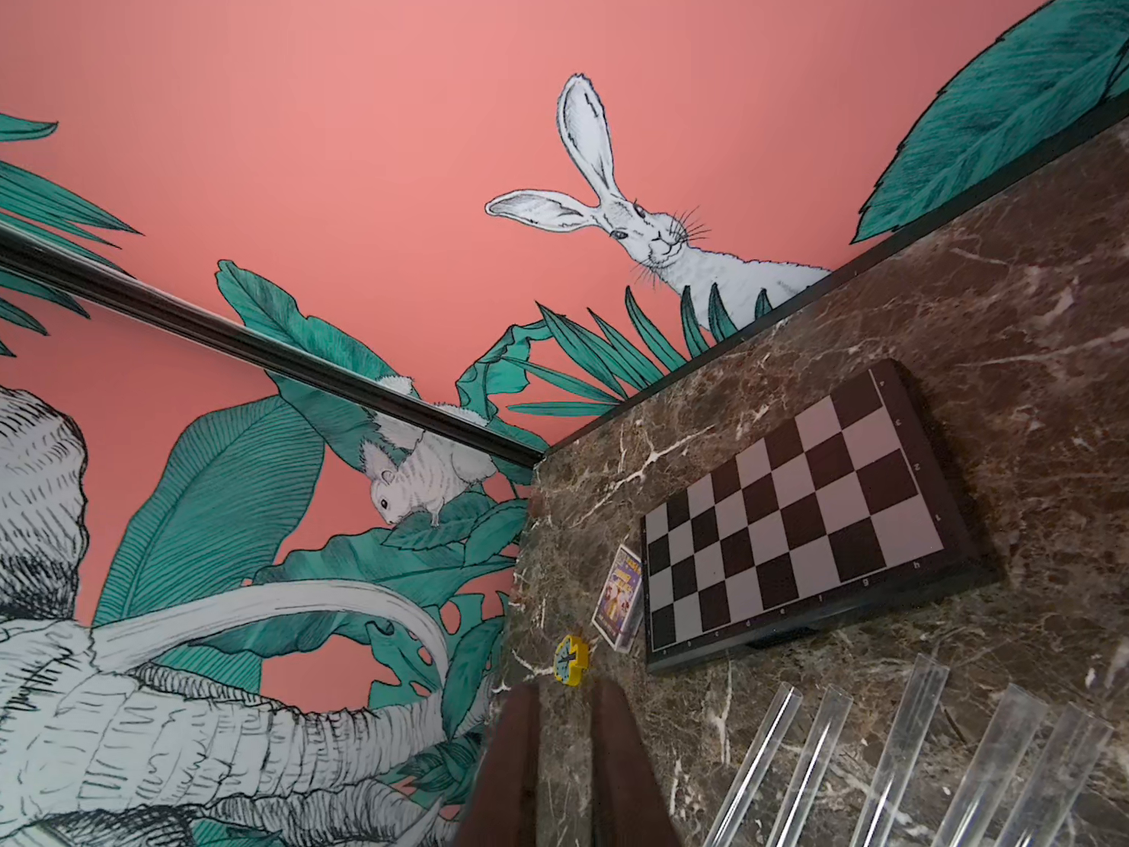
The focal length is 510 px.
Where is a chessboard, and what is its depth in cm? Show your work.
Location: (815, 534)
Edge pixels: (743, 450), (823, 628)
Size in the image = √((823 - 743)² + (628 - 450)²) = 195 px
True size ≈ 14.3 cm
Depth = focal length × true size / size in the image = 510 × 14.3 / 195 = 37.4 cm
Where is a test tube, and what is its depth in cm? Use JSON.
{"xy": [927, 680], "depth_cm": 29.4}
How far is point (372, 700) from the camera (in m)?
0.739
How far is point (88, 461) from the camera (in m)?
0.666
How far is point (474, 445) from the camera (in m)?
0.937
